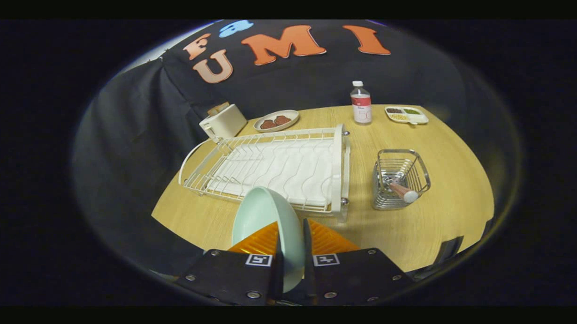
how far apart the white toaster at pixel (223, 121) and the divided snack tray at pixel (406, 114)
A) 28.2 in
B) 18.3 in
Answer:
A)
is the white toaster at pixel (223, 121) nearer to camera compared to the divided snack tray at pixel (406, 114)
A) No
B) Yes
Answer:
A)
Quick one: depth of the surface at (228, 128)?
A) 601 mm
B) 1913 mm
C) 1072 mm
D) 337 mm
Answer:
A)
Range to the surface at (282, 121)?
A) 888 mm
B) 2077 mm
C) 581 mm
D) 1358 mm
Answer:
C)
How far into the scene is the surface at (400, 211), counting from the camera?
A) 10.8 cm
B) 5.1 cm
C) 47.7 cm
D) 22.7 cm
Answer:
D)
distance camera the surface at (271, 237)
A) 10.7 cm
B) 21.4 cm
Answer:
A)
